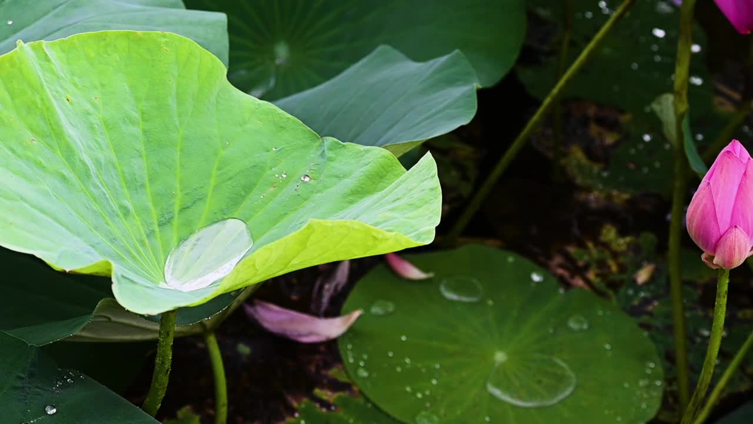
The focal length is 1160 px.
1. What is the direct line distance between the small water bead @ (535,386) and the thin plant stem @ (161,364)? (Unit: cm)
Best guess: 41.7 centimetres.
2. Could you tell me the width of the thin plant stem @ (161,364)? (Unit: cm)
I'd put it at 1.1 centimetres.
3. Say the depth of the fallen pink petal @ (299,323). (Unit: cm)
Its depth is about 110.1 centimetres.
